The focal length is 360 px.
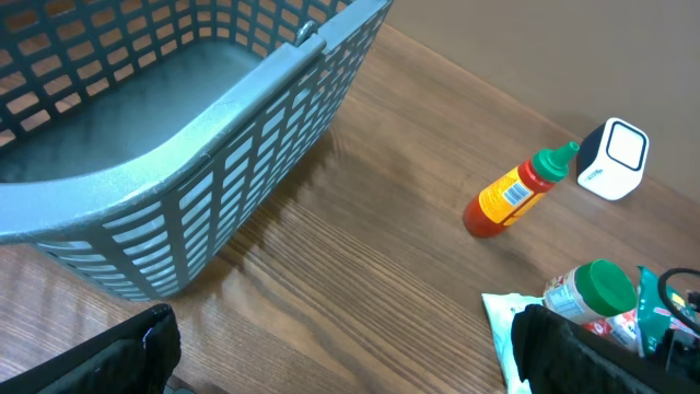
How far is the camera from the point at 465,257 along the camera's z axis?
49.2cm

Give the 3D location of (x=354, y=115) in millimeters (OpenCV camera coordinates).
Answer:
(5, -135, 585)

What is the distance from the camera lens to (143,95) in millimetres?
447

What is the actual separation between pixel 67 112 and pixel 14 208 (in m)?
0.377

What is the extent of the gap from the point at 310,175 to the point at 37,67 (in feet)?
1.027

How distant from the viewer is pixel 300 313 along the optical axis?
0.391 meters

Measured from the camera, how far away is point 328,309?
0.402 metres

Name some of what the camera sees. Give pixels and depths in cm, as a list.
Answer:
- sauce bottle (509, 198): 44.7 cm
- grey basket (263, 97): 15.5 cm

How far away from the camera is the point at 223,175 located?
0.668 ft

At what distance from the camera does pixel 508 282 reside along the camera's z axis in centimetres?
48.9

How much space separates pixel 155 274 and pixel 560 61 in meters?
0.747

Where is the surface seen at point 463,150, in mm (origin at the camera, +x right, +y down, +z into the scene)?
(193, -82, 614)

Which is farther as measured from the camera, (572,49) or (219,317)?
(572,49)

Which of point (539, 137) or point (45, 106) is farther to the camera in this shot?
point (539, 137)

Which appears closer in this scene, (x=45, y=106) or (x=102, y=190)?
(x=102, y=190)

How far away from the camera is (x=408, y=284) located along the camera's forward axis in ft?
1.465

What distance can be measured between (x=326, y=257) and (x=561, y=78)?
1.938 feet

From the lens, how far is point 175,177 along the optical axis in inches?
4.83
